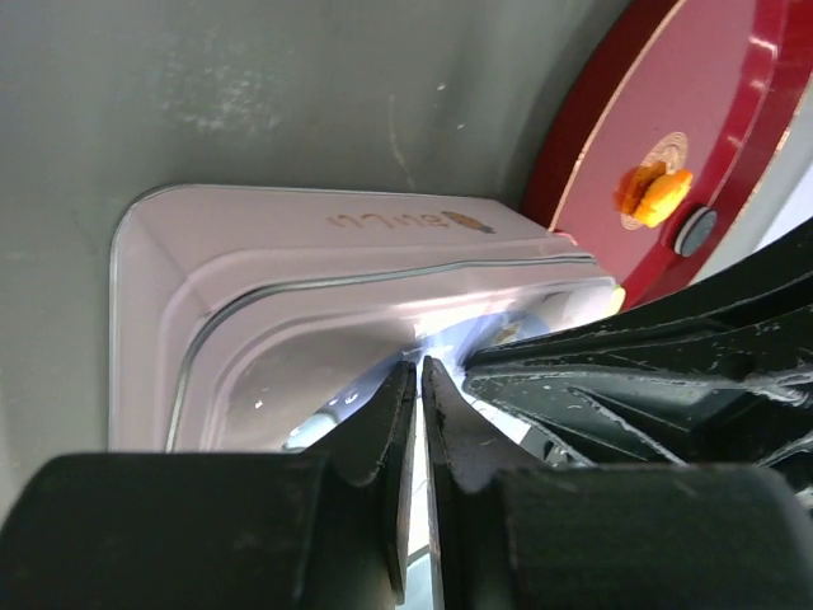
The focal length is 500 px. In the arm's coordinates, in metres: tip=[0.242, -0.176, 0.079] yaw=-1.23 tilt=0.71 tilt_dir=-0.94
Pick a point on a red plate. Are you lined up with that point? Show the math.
Red plate: at (692, 85)
Spot straight below the gripper: (304, 270)
Gap right in the image: about 0.270 m
Gap up in the image: about 0.022 m
Image right, in the arm's axes = (cos(yaw), sin(yaw)) = (cos(-1.23), sin(-1.23)) = (0.334, -0.942)
Image up, in the arm's axes = (-sin(yaw), cos(yaw)) = (0.942, 0.334)
Move = gap right * image right + gap up * image up = 0.270 * (0.334, -0.942) + 0.022 * (0.942, 0.334) = (0.111, -0.247) m
Target = tip + move = (0.242, -0.176) + (0.111, -0.247) = (0.353, -0.423) m
Length of the move = sqrt(0.111^2 + (-0.247)^2) = 0.271 m
Lined up (within 0.02 m)? 0.271 >= 0.02, so no
